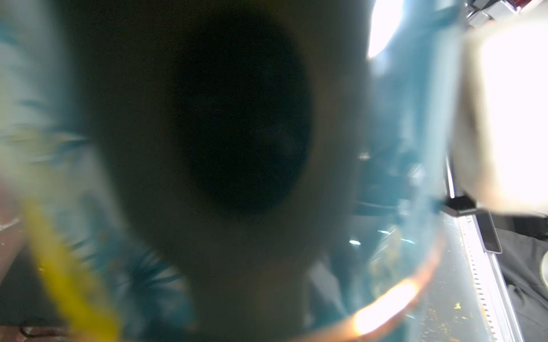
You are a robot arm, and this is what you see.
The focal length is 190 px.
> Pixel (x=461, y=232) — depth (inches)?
Roughly 22 inches from the viewpoint.
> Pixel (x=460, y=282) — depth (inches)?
Roughly 20 inches from the viewpoint.
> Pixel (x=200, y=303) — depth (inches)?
Roughly 3 inches from the viewpoint.
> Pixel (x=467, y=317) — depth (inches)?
Roughly 18 inches from the viewpoint.
